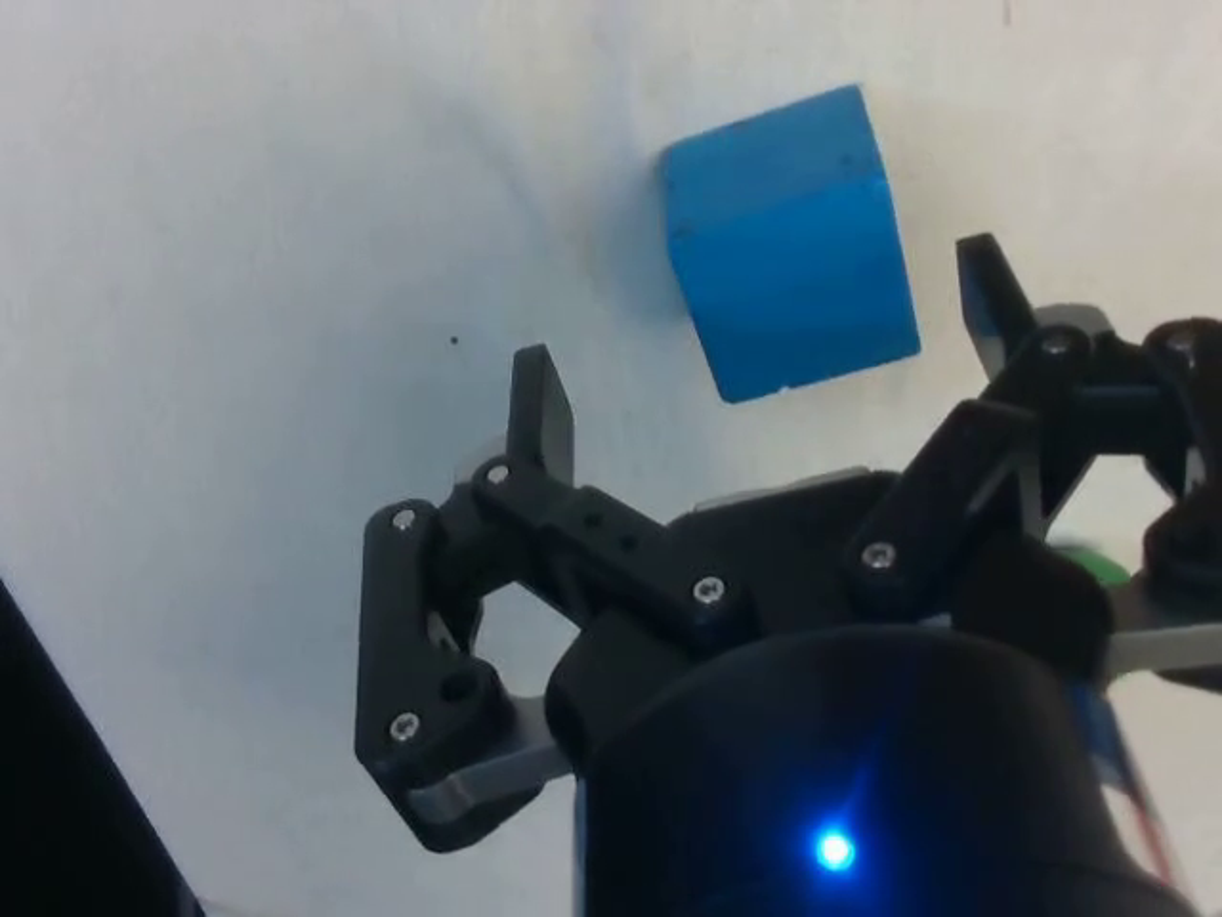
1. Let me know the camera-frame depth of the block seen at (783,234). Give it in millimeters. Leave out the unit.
259
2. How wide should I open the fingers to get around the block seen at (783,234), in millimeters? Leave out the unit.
49
